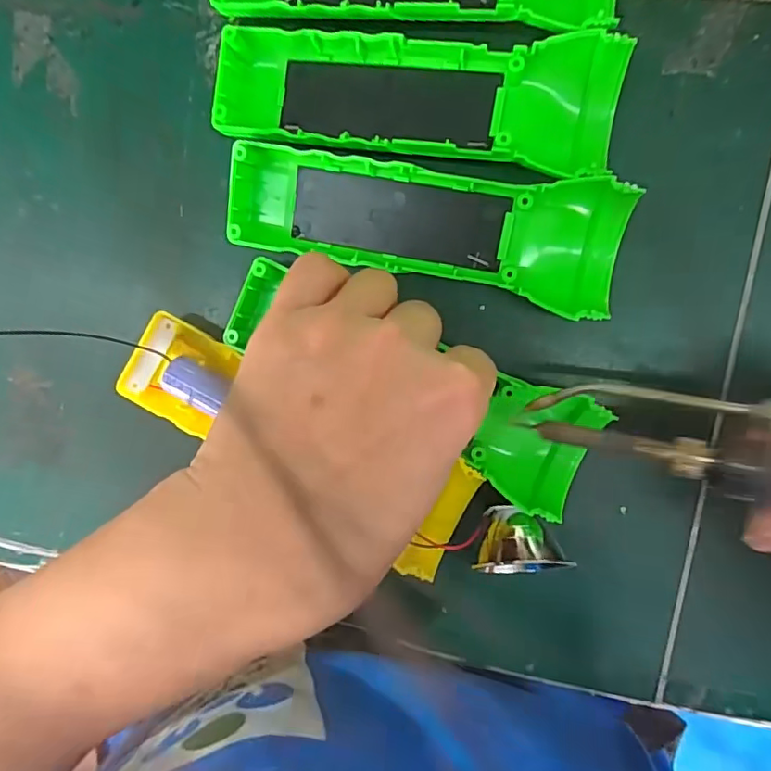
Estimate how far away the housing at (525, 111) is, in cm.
22.1
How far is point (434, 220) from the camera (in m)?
0.210
